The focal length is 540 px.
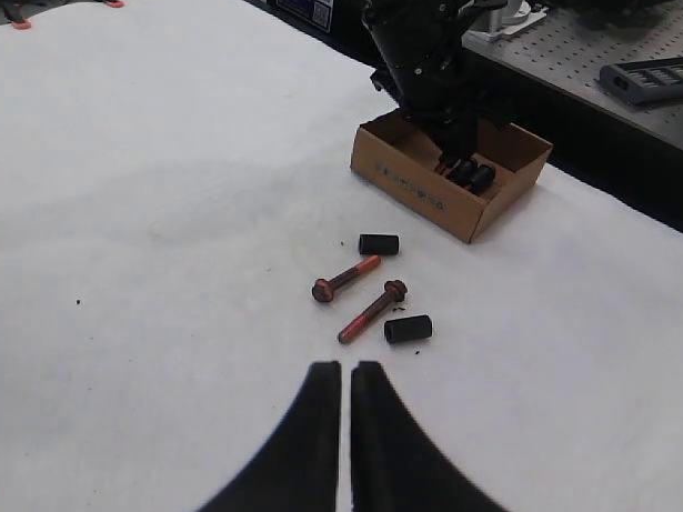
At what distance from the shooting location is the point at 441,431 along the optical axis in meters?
0.384

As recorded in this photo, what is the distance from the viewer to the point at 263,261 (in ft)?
1.545

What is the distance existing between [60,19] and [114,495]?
645 mm

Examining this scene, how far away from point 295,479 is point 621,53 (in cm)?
85.4

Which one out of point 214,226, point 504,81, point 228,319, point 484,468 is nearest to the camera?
point 484,468

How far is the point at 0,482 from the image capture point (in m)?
0.326

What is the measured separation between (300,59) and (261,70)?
2.59 inches

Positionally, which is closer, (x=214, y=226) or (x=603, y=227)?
(x=214, y=226)

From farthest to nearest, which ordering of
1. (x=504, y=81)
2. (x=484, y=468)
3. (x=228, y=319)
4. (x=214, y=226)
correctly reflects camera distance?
(x=504, y=81) > (x=214, y=226) > (x=228, y=319) > (x=484, y=468)

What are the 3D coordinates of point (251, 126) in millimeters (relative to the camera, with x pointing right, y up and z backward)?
(-102, 148, -610)

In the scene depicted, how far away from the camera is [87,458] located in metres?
0.342

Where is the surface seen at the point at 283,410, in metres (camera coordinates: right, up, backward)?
(-0.040, -0.106, -0.379)

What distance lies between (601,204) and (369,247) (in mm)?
286

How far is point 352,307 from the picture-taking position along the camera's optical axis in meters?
0.449

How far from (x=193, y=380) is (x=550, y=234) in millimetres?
370

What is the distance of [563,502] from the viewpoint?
14.17 inches

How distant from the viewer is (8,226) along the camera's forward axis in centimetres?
46.2

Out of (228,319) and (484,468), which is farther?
(228,319)

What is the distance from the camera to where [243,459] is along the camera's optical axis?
35.3cm

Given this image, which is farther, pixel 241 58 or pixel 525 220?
pixel 241 58

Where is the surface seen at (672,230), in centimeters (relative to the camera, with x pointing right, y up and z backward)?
(35.4, 2.8, -57.9)

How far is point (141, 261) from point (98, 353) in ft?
0.296

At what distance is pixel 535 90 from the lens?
67.0cm
